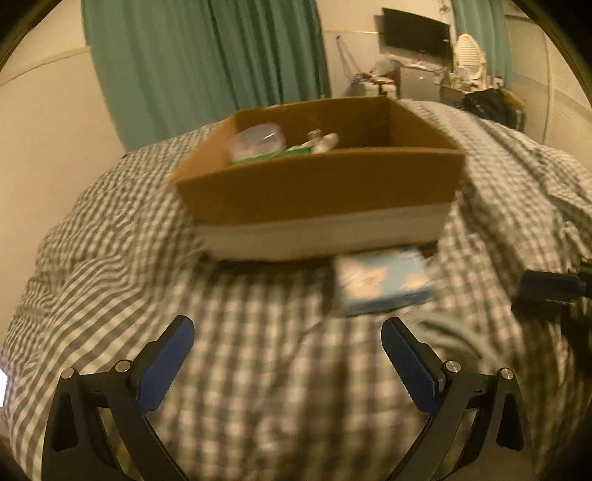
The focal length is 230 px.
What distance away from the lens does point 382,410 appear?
0.102 m

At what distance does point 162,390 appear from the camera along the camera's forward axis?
6.7 centimetres

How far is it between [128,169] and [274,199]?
558 millimetres

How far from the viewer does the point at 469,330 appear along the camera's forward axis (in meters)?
0.117

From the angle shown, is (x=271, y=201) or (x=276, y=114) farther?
(x=276, y=114)

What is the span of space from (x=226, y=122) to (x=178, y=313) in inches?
8.95

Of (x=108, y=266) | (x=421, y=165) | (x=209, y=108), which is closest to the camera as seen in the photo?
(x=421, y=165)

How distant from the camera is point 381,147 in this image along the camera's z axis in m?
0.273

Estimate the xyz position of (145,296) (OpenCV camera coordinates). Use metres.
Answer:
(-0.151, 0.047, 0.207)

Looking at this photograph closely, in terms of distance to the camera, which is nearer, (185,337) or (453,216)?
(185,337)

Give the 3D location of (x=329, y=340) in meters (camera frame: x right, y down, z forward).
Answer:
(0.028, 0.059, 0.145)

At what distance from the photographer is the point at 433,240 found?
17.1 cm

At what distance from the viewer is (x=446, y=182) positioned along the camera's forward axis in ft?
0.412

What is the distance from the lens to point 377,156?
0.391ft

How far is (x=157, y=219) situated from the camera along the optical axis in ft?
0.911

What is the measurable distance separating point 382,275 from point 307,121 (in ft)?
0.715

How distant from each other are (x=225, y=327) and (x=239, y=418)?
0.245 ft
